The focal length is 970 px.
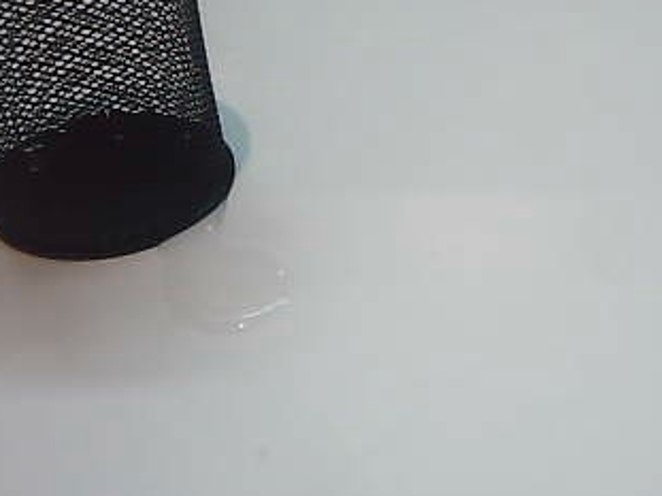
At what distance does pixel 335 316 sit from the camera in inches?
11.78

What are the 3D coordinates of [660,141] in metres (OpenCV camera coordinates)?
(0.126, -0.041, 0.357)

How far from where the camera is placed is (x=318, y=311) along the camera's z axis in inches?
11.87

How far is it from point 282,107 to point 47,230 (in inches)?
4.22

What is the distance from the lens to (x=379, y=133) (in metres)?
0.375

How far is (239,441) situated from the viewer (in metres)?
0.266

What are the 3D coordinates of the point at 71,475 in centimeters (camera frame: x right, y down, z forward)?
(-6.5, 5.8, 26.4)

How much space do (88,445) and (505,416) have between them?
0.110 meters

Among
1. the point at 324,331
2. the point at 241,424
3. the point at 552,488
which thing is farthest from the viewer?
the point at 324,331

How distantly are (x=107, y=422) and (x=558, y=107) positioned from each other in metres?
0.210

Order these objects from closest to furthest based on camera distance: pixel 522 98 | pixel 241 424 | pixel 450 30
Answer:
pixel 241 424
pixel 522 98
pixel 450 30

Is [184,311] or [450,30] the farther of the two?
[450,30]

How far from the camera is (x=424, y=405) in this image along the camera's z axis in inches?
10.62

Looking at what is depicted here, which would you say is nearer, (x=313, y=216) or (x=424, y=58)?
(x=313, y=216)

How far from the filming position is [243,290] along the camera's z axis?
12.28 inches

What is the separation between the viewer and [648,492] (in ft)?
0.792

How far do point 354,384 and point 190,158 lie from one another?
0.105 m

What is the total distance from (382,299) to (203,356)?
0.182ft

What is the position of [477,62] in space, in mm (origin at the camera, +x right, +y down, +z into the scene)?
(63, -80, 411)

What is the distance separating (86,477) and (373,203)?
0.431 ft

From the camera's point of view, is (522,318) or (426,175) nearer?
(522,318)

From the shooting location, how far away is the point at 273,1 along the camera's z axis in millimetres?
467

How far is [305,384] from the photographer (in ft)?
0.918
